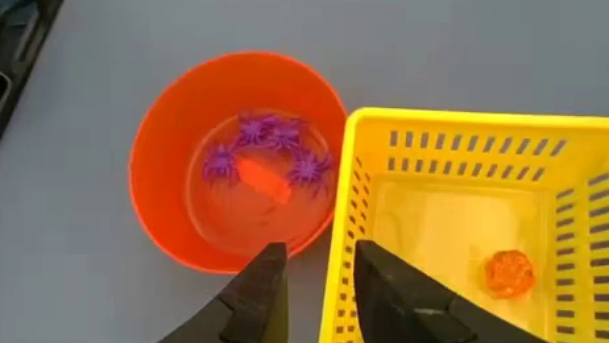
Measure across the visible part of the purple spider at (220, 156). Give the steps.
True size ≈ 2.1 cm
Edges: (220, 144), (220, 177)
Size in the image = 177 - 144 = 33 px
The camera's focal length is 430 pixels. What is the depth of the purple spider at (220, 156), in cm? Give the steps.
Distance = focal length * true size / size in the image = 430 * 2.1 / 33 = 27.4 cm
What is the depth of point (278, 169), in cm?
25.0
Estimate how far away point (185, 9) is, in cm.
30.5
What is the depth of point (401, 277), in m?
0.08
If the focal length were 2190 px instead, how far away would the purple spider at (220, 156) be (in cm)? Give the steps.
Distance = focal length * true size / size in the image = 2190 * 2.1 / 33 = 139.4 cm
